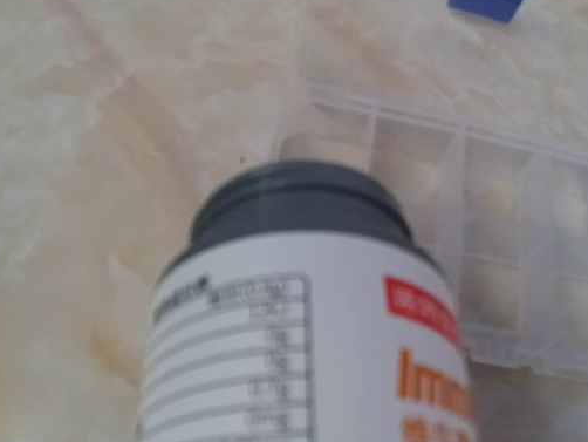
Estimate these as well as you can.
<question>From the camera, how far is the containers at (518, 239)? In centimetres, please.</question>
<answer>17.1cm</answer>
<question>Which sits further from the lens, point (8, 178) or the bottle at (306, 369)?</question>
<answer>point (8, 178)</answer>
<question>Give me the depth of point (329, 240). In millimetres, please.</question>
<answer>81mm</answer>
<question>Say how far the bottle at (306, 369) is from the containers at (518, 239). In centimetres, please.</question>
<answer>12.2cm</answer>
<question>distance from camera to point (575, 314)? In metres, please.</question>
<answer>0.161m</answer>
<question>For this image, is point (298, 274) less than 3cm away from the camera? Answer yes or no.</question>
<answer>no</answer>
